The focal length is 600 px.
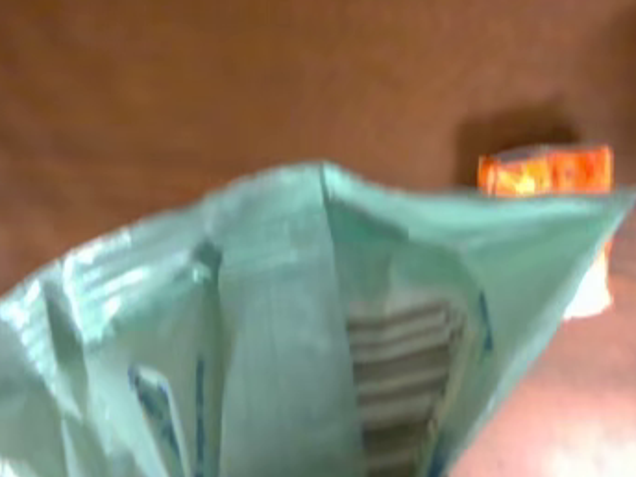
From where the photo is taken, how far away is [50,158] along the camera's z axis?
28.2 centimetres

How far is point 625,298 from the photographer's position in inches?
11.83

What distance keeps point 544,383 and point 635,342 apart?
0.159 feet

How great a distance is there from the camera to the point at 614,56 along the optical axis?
0.897 feet

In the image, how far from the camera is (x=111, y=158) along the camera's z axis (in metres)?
0.282

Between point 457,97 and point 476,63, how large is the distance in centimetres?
1.7

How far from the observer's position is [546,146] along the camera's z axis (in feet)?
0.914

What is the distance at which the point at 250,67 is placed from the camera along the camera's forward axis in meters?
0.273

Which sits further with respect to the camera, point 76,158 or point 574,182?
point 76,158

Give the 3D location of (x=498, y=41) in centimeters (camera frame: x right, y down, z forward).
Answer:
(8.1, -8.9, 27.1)

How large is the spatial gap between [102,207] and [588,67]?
23.6 centimetres

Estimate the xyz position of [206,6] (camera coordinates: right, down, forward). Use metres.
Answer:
(-0.051, -0.105, 0.266)

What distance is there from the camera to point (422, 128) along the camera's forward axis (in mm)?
280

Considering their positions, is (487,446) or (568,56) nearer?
(568,56)

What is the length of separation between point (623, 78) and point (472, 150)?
0.075 metres

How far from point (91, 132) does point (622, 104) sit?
24.7cm

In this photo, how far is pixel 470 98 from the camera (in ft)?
0.909

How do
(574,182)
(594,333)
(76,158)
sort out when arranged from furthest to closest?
1. (594,333)
2. (76,158)
3. (574,182)

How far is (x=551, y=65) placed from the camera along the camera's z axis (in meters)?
0.274

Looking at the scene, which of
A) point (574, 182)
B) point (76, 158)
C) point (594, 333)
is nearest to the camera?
point (574, 182)

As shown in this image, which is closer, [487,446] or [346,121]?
[346,121]

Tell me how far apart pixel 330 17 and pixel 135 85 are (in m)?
0.095

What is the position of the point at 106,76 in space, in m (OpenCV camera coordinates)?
(-0.099, -0.075, 0.273)
